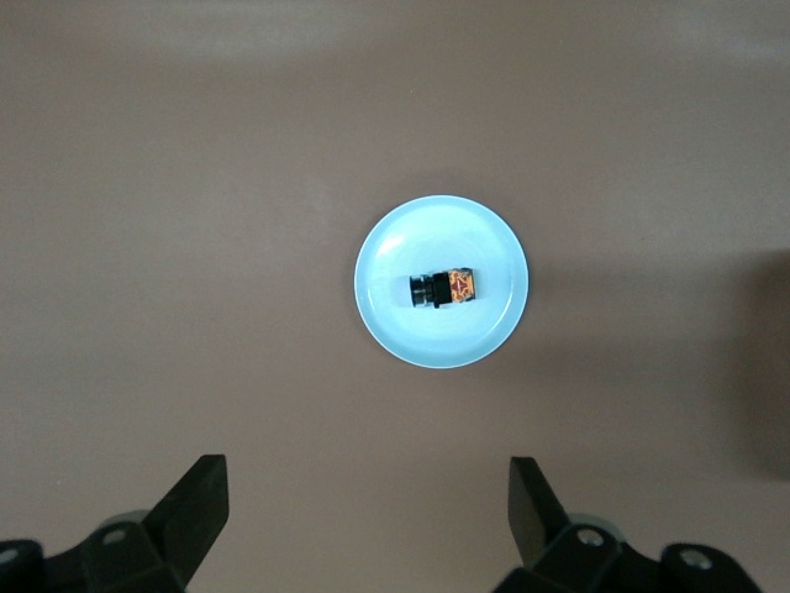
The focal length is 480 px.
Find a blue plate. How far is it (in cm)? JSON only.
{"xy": [435, 234], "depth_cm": 52.2}
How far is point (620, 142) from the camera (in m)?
0.507
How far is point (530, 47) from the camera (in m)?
0.505
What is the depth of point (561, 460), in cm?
54.6
